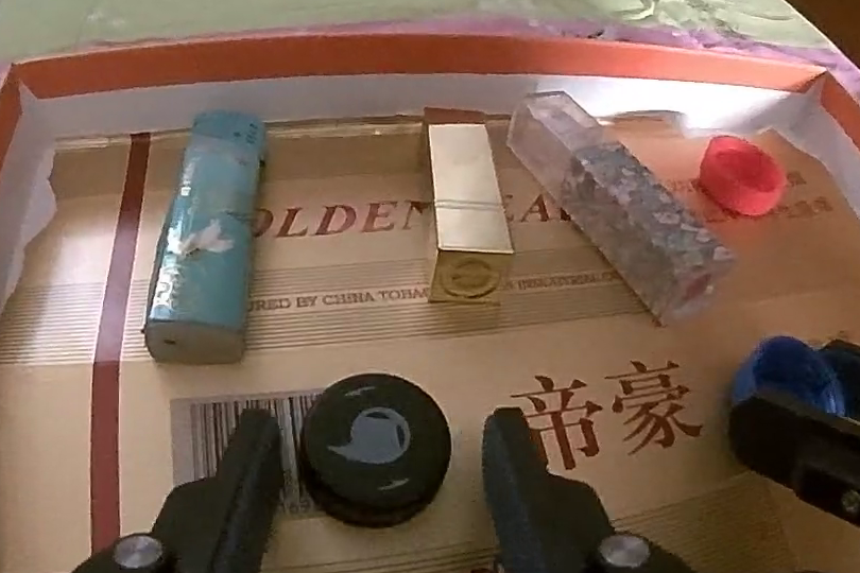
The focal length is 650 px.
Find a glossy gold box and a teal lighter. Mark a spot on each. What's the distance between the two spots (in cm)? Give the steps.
Glossy gold box: pixel (474, 238), depth ≈ 14.8 cm
Teal lighter: pixel (202, 271), depth ≈ 14.2 cm
Gap in the image plane ≈ 6.1 cm
Depth gap = 14.8 - 14.2 = 0.6 cm
Straight-line distance = sqrt(gap in the image plane^2 + depth gap^2) = sqrt(6.1^2 + 0.6^2) = 6.1 cm
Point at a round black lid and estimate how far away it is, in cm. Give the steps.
Position in the image: (373, 444)
Opposite edges: (375, 374), (375, 525)
Apparent span = 525 - 374 = 151 px
Real span ≈ 3.0 cm
Distance = focal length * real span / apparent span = 650 * 3.0 / 151 = 12.9 cm
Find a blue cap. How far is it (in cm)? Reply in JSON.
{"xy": [786, 367], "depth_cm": 13.9}
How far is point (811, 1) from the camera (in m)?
0.625
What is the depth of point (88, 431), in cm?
12.6
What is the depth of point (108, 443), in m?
0.124
